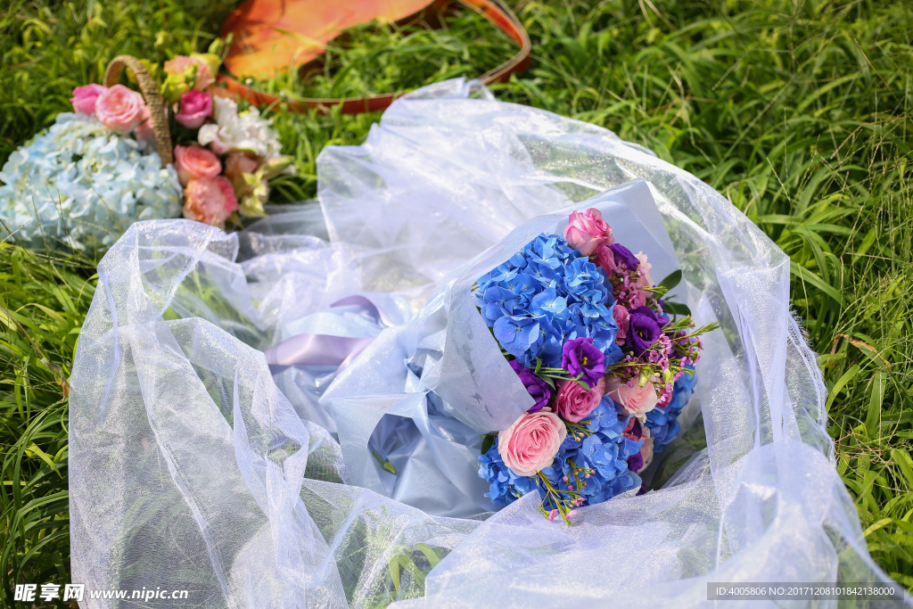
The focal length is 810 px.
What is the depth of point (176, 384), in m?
0.73
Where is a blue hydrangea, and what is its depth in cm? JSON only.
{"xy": [570, 460], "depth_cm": 70.7}
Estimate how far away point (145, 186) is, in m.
0.98
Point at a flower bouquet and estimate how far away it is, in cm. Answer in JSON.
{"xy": [584, 366], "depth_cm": 66.8}
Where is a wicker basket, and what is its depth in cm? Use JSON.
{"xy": [150, 100], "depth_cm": 95.1}
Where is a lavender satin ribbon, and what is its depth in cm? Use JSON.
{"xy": [326, 342], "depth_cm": 84.1}
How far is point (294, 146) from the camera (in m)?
1.24
